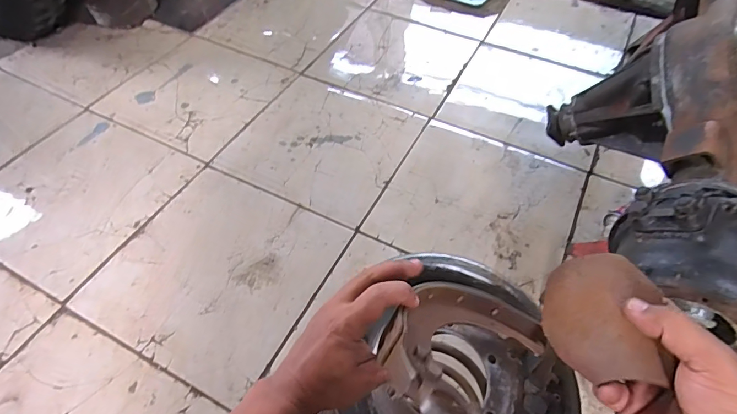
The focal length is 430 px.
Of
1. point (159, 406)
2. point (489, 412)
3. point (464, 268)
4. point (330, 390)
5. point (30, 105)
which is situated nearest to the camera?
point (330, 390)

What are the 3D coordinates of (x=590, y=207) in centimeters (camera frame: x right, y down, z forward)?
(49.3, 0.2, 95.3)

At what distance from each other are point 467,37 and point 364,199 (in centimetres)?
71.3

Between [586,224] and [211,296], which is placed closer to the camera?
[211,296]

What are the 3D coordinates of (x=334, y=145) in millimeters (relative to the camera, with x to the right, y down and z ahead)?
(-83, -152, 1055)

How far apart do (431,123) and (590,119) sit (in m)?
0.402

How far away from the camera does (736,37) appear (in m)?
0.604

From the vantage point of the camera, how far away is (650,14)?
1400 mm

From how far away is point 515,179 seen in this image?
991 mm

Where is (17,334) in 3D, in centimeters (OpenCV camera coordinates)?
(-61.6, 22.5, 75.5)

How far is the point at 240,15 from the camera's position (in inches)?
54.86

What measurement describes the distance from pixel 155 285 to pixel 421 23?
1.095 metres

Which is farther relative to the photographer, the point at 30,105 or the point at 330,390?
the point at 30,105

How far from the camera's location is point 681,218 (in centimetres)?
44.1

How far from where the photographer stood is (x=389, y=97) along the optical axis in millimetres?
1168

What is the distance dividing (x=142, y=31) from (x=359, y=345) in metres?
1.395

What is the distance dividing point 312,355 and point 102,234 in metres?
0.750

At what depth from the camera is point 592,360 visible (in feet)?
0.915

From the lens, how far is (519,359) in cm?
45.7

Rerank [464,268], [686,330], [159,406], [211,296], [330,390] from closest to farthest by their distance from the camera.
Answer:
[686,330]
[330,390]
[464,268]
[159,406]
[211,296]

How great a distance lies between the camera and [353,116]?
1.124 m

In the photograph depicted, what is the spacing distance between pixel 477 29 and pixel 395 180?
687 mm
